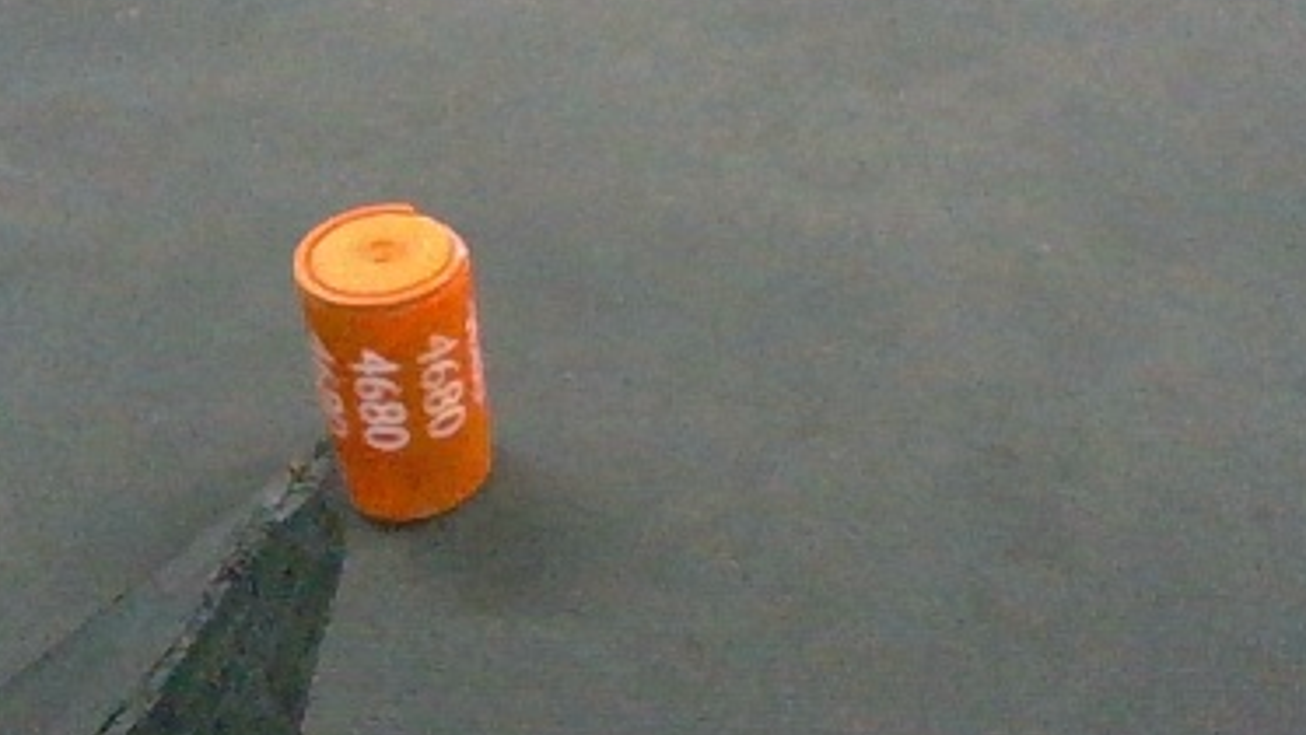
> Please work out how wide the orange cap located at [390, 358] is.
0.043 m
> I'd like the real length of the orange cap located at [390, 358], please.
0.090 m
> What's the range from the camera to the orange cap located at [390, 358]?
0.368 m
